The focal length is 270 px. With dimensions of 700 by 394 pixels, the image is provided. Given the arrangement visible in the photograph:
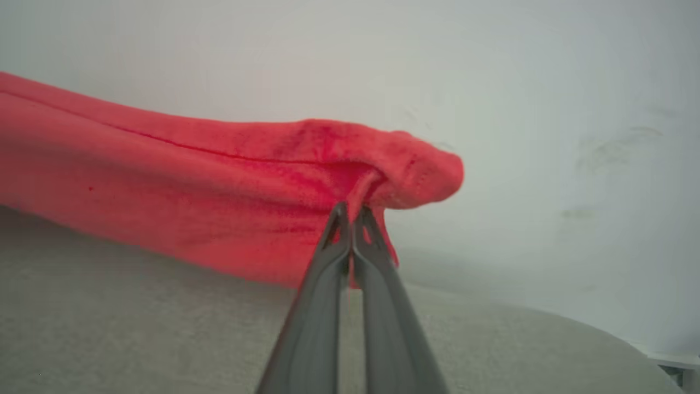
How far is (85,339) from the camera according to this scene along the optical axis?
0.157 metres

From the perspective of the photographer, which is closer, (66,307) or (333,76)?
(66,307)

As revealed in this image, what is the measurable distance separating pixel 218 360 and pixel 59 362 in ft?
0.288

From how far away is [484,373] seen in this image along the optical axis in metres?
0.191

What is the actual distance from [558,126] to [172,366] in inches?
16.04

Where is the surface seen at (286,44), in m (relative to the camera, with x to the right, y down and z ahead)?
(-0.065, -0.157, 0.277)

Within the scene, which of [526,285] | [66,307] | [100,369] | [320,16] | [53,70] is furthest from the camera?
[526,285]

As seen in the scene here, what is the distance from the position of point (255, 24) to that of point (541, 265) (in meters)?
0.510

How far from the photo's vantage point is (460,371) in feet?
0.620

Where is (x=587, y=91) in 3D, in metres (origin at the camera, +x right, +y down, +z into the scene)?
(0.249, -0.108, 0.269)

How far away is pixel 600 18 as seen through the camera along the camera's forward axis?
23.3 cm

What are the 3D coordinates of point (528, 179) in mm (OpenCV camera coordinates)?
(226, -20, 334)

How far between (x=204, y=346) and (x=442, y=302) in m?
0.200

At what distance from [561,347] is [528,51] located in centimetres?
27.9

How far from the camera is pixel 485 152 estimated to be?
1.052 ft

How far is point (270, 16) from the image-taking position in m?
0.264

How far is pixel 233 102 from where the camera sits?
0.317 meters

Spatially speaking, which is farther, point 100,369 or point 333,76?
point 333,76

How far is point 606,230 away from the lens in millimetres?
363

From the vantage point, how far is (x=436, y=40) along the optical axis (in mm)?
260

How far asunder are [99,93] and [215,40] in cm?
18.4

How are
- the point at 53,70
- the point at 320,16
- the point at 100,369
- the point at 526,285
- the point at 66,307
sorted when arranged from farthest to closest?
the point at 526,285 → the point at 53,70 → the point at 320,16 → the point at 66,307 → the point at 100,369

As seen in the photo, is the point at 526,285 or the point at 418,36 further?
the point at 526,285
